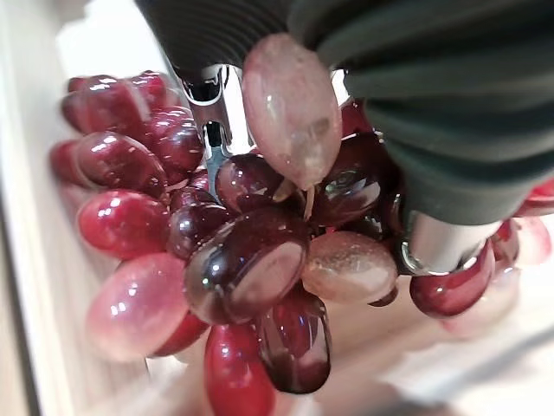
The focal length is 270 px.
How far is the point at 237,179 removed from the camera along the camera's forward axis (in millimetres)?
82

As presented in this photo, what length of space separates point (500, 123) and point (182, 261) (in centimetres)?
9.2

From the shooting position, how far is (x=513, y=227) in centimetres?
12.1

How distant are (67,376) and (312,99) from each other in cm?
13.5

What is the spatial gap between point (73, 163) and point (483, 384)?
0.201 m

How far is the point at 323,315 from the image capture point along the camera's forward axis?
0.088 meters

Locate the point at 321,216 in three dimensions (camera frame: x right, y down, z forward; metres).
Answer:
(0.012, -0.002, 0.087)

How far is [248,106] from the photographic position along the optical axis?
2.60 inches

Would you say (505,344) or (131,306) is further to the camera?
(505,344)

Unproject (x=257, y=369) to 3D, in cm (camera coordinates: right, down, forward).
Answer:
(-0.8, 4.7, 8.8)

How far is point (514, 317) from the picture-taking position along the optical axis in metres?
0.134

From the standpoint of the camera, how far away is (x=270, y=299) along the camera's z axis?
0.076 metres

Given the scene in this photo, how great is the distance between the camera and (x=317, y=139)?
0.213 feet

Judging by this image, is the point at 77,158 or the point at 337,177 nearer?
the point at 337,177

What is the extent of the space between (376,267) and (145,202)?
0.087 metres

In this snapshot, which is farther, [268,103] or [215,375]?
[215,375]

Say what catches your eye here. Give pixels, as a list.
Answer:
- red grapes (241, 269)

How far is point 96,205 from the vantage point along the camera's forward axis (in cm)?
10.3
